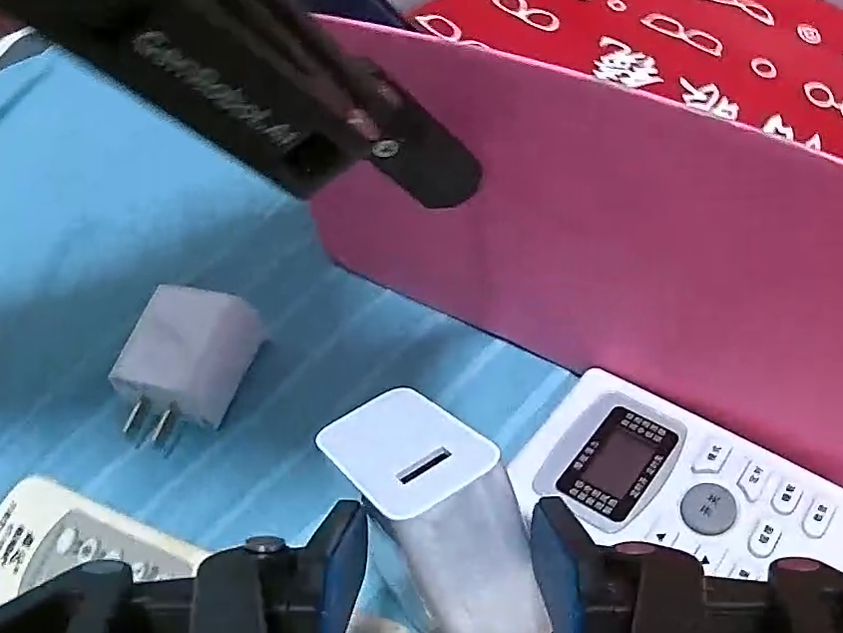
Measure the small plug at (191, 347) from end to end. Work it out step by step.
Physical size: about 5.4 cm
Endpoints: (150, 426), (220, 292)
Apparent size = sqrt((220 - 150)^2 + (426 - 292)^2) = 151 px
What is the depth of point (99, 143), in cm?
36.0
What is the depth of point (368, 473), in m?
0.146
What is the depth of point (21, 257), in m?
0.310
